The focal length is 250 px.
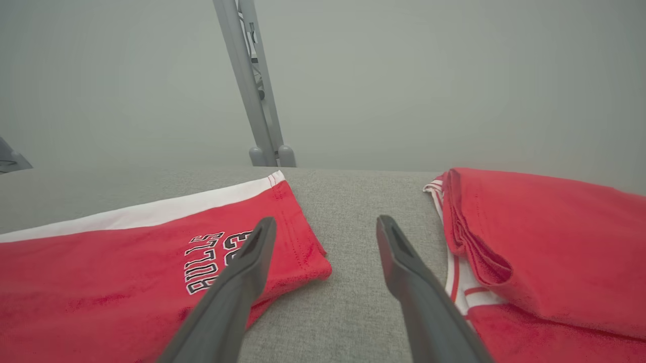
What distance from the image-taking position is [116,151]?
75.1cm

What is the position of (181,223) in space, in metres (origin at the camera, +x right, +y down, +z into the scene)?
(-0.130, 0.020, 0.227)

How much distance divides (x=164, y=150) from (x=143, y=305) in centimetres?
69.4

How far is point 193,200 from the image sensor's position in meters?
0.252

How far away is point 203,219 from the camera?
23.1cm

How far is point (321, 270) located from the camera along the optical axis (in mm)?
173

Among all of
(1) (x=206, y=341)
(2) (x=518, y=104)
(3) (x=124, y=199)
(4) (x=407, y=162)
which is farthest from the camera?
(4) (x=407, y=162)

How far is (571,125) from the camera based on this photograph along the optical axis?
46.4 centimetres

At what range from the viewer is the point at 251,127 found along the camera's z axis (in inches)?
24.26

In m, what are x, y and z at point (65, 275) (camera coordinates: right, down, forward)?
(-0.193, 0.055, 0.176)

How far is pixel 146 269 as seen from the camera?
190 millimetres

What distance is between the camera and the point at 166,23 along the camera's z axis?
0.486 m

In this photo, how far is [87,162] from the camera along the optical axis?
0.806 meters

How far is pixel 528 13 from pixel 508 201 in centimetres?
39.6

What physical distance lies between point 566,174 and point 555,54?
26.7 centimetres

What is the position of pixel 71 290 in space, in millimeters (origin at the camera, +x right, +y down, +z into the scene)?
(-177, 63, 166)

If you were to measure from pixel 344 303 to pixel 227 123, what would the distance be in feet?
1.904

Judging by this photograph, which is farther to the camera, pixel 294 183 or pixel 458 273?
pixel 294 183

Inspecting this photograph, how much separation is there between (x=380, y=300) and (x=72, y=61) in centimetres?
86.8

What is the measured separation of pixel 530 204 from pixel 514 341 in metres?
0.107

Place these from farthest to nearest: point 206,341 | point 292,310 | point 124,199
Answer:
point 124,199 > point 292,310 > point 206,341

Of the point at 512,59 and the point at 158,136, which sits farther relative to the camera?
the point at 158,136

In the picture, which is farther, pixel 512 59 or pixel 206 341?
pixel 512 59
